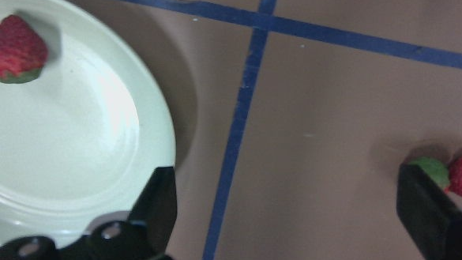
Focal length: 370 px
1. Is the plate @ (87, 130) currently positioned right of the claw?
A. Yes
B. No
B. No
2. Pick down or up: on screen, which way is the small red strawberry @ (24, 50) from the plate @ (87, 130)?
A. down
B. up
B. up
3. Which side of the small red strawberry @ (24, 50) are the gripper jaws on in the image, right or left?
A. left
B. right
B. right
